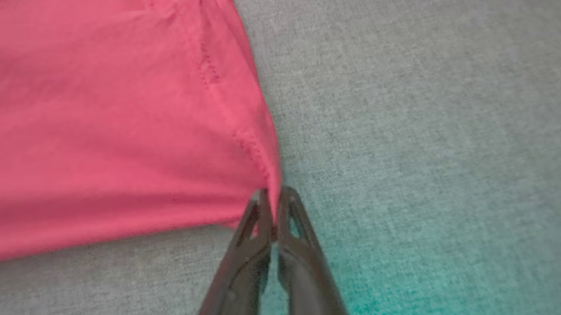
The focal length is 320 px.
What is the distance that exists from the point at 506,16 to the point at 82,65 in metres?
0.17

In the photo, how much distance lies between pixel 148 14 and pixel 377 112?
3.98 inches

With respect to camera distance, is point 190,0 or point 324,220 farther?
point 190,0

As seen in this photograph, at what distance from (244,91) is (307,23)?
4.7cm

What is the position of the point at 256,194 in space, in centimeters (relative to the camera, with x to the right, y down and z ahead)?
(-0.7, 1.2, 10.0)

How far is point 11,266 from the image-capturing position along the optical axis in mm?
103

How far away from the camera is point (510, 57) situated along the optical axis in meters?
0.13

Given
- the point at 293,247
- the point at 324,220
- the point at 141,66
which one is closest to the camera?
the point at 293,247

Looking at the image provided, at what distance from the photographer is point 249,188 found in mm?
105

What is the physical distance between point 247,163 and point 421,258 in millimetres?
61

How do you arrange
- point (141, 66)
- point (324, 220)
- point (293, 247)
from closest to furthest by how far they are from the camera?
point (293, 247) < point (324, 220) < point (141, 66)

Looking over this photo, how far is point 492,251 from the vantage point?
3.80 inches

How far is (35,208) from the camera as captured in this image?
4.11 inches

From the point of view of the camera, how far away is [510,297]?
91 millimetres

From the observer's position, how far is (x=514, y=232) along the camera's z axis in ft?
0.32

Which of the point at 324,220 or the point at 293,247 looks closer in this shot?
the point at 293,247

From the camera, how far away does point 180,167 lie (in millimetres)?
107

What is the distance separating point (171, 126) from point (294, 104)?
45 millimetres

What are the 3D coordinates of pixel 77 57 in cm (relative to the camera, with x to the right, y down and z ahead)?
(-8.1, -4.0, 12.7)

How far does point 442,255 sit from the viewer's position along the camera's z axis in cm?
9.7

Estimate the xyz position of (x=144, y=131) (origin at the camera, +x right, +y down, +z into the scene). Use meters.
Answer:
(-0.048, -0.009, 0.112)

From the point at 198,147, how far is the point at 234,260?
4.6cm

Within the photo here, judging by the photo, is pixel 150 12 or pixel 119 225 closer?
pixel 119 225
